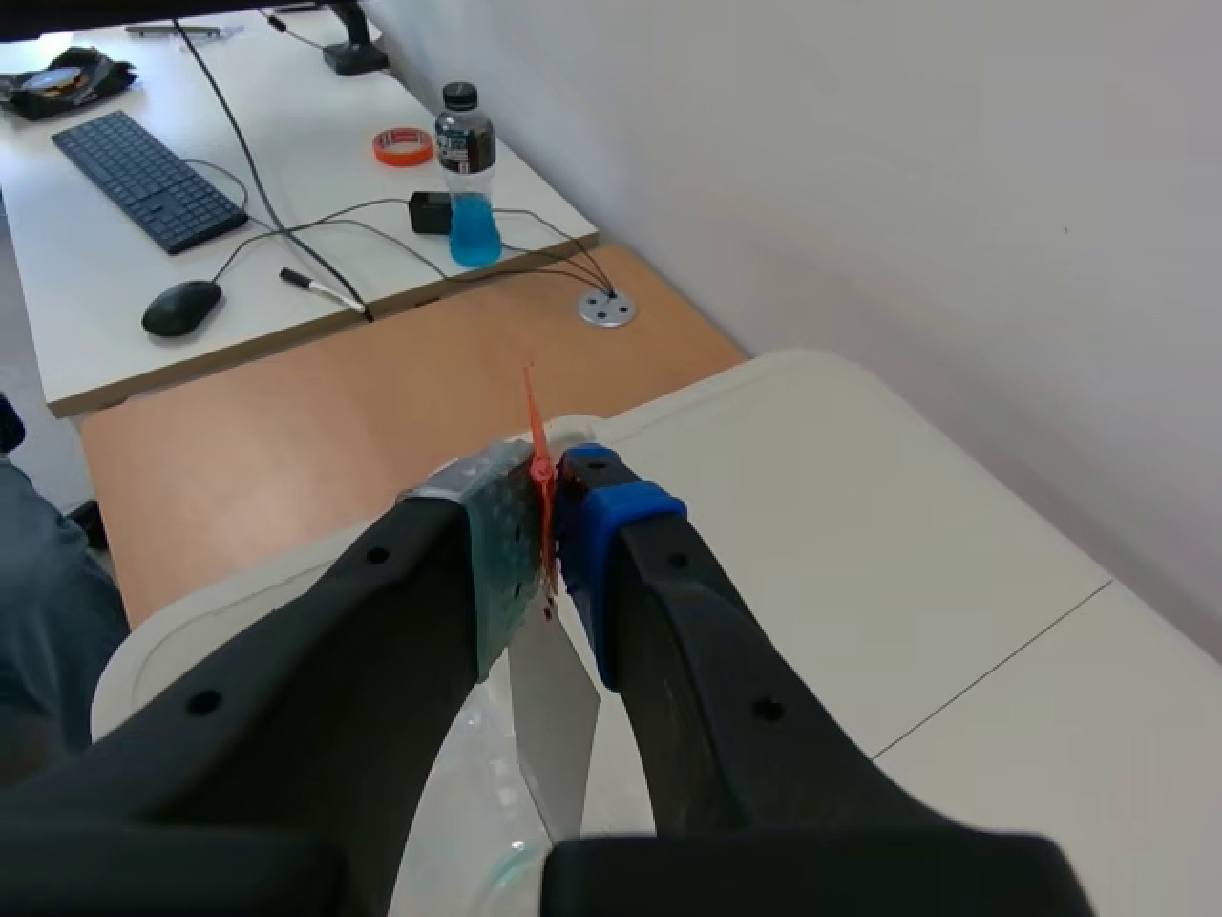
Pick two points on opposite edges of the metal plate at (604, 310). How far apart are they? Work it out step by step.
True span ≈ 7.5 cm
Edge pixels: (577, 309), (636, 309)
Span in the image = 636 - 577 = 59 px
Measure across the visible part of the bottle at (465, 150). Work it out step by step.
True span ≈ 22.5 cm
Edge pixels: (462, 82), (472, 265)
Span in the image = √((472 - 462)² + (265 - 82)²) = 183 px
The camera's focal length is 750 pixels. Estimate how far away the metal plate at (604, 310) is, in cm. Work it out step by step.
Distance from the camera = focal length · true span / span in the image = 750 · 7.5 / 59 = 95.3 cm
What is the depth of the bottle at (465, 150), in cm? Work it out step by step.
Distance from the camera = focal length · true span / span in the image = 750 · 22.5 / 183 = 92.2 cm
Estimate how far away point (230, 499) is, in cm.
73.6
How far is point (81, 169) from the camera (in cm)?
109.2
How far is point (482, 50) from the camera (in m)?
1.187
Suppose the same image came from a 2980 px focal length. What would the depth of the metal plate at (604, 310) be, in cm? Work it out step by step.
Distance from the camera = focal length · true span / span in the image = 2980 · 7.5 / 59 = 378.8 cm
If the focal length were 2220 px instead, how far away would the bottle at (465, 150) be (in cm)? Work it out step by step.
Distance from the camera = focal length · true span / span in the image = 2220 · 22.5 / 183 = 273.0 cm
